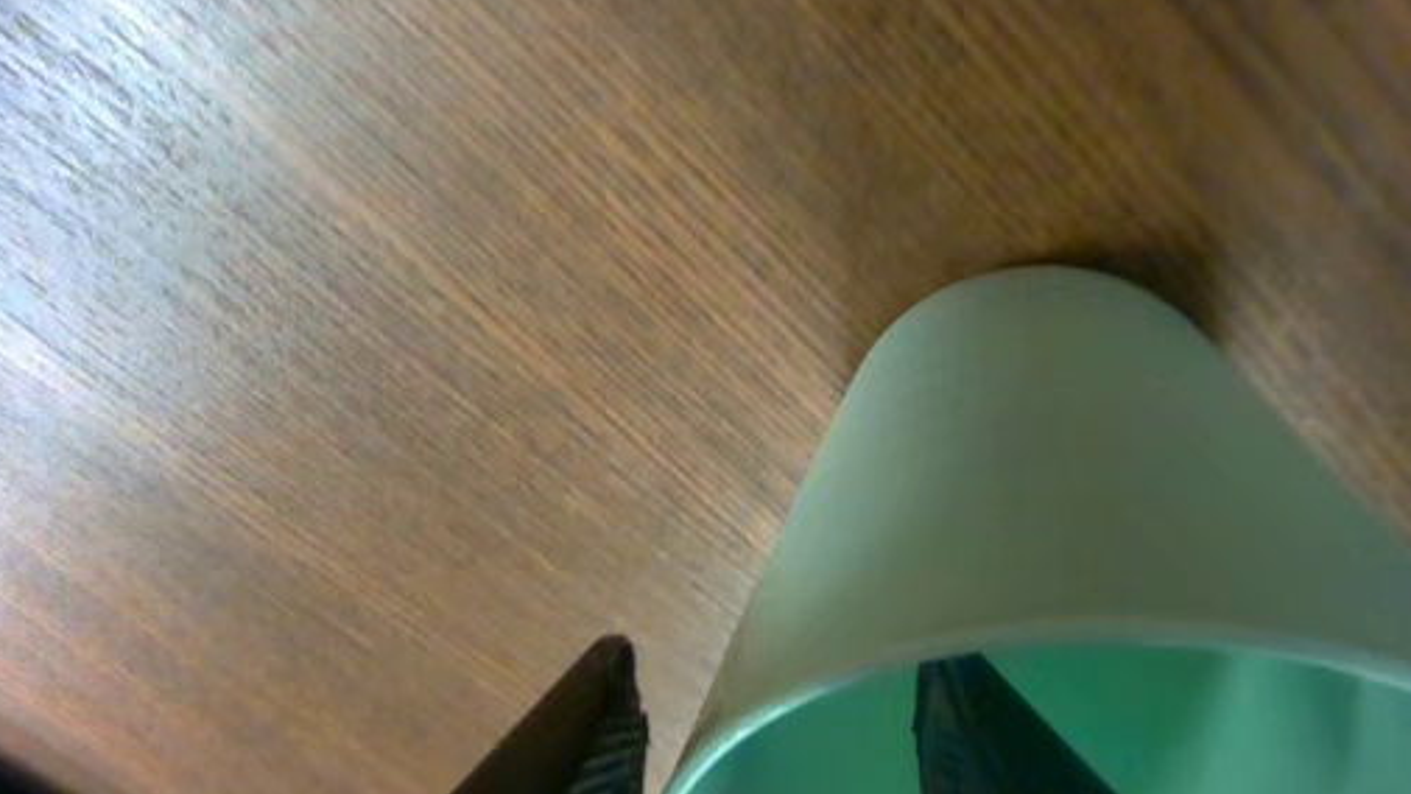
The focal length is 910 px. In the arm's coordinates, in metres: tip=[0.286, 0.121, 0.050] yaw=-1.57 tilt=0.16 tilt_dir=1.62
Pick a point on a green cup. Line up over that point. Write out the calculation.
Green cup: pixel (1074, 515)
Where the gripper would land: (842, 404)
Offset right in the picture ~ 0.024 m
Offset up in the picture ~ 0.030 m (measured in the arm's xy plane; from this camera angle, the point appears below the landing spot)
Picture right, in the arm's axes = (cos(yaw), sin(yaw)) = (cos(-1.57), sin(-1.57)) = (0.001, -1.000)
Picture up, in the arm's axes = (-sin(yaw), cos(yaw)) = (1.000, 0.001)
Move = offset right * picture right + offset up * picture up = 0.024 * (0.001, -1.000) + 0.030 * (1.000, 0.001) = (0.030, -0.024) m
Goal = tip + move = (0.286, 0.121) + (0.030, -0.024) = (0.316, 0.097) m
Length of the move = sqrt(0.030**2 + (-0.024)**2) = 0.038 m
Lined up to begin with (within 0.02 m)? 0.038 >= 0.02, so no
